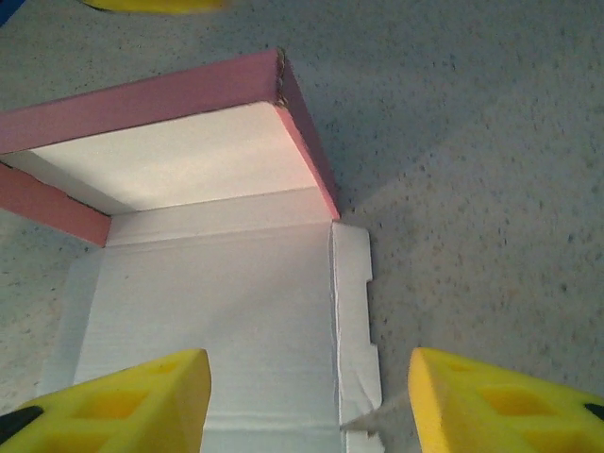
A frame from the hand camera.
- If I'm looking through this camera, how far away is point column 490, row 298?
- about 213 mm
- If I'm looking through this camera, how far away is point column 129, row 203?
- about 290 mm
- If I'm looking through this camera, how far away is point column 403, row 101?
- about 286 mm
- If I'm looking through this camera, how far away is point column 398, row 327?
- about 220 mm
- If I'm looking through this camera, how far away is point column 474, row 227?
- about 232 mm
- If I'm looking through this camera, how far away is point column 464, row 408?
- about 63 mm
